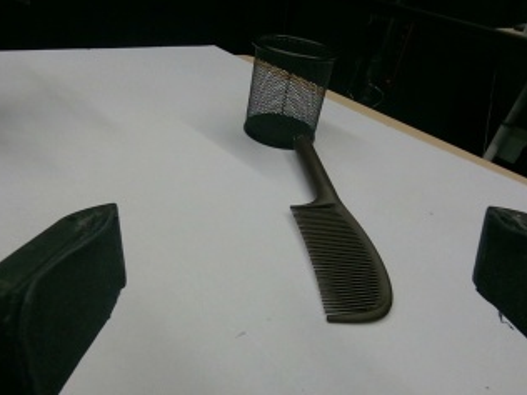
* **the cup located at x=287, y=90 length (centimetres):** 12.0
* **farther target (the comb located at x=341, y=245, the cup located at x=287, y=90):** cup
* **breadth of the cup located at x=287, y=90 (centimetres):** 7.6
